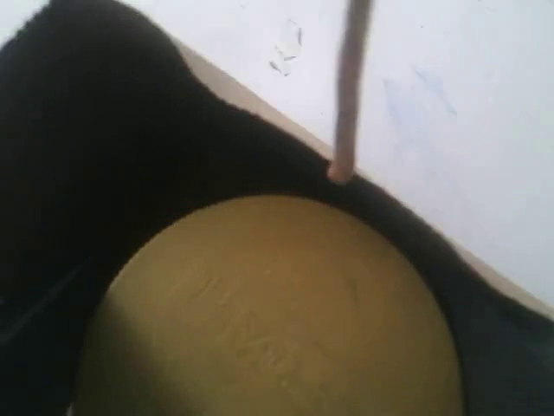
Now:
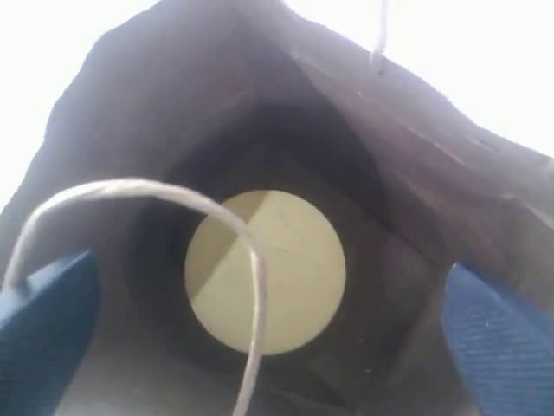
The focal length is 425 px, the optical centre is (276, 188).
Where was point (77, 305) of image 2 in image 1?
on the gripper
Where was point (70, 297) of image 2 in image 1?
on the gripper
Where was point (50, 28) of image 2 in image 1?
out of view
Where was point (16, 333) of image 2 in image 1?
on the gripper
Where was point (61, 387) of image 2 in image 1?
on the gripper
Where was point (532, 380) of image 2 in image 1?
on the gripper
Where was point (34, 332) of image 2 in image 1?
on the gripper
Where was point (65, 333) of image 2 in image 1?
on the gripper
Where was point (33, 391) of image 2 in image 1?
on the gripper
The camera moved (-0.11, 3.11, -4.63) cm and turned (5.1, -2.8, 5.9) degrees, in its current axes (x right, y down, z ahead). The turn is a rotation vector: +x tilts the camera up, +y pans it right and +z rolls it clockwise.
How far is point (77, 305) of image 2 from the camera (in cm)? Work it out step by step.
In image 1: it moves with the camera, so can't triangulate
Estimated depth ~ 9.2 cm
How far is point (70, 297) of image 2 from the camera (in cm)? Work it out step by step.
In image 1: it moves with the camera, so can't triangulate
Estimated depth ~ 9.2 cm
